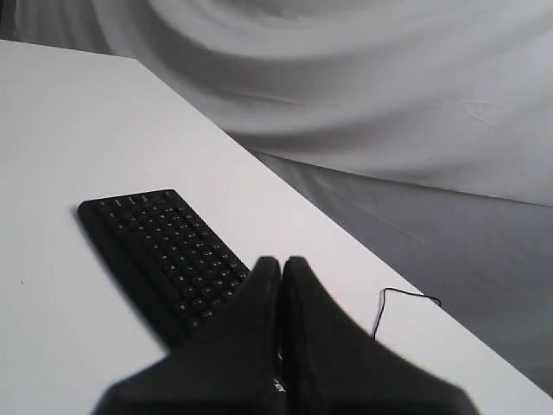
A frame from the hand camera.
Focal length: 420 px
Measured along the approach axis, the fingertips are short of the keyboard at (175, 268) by 13.0 in.
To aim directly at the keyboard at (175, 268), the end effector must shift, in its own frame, down.
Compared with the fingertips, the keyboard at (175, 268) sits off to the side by 4.5 in to the left.
